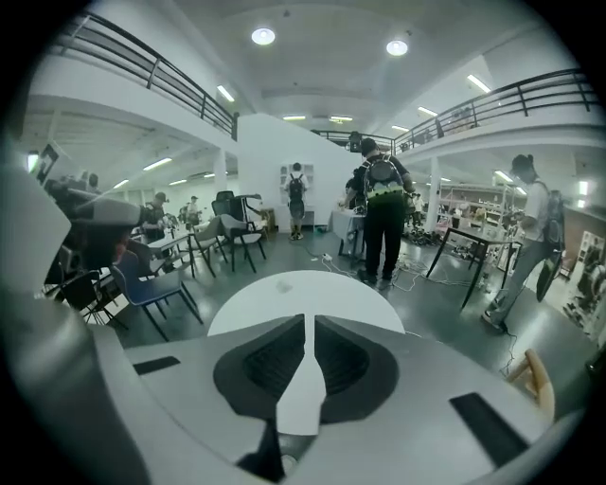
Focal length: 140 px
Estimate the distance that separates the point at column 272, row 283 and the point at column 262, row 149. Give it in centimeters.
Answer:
Around 465.5 centimeters, point to point.
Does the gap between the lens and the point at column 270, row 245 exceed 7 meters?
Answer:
No
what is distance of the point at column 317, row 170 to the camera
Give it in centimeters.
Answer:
403.1 centimeters or so.
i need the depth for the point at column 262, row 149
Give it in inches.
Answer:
Approximately 150.4 inches.
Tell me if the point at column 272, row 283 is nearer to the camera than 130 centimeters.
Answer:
Yes
